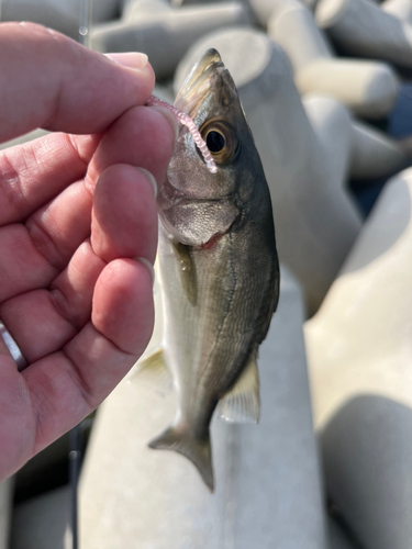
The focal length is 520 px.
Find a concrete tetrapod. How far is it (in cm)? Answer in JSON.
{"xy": [291, 158], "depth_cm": 169.4}
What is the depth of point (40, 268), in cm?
99.2
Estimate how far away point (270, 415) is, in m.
1.31
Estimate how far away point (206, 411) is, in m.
1.09
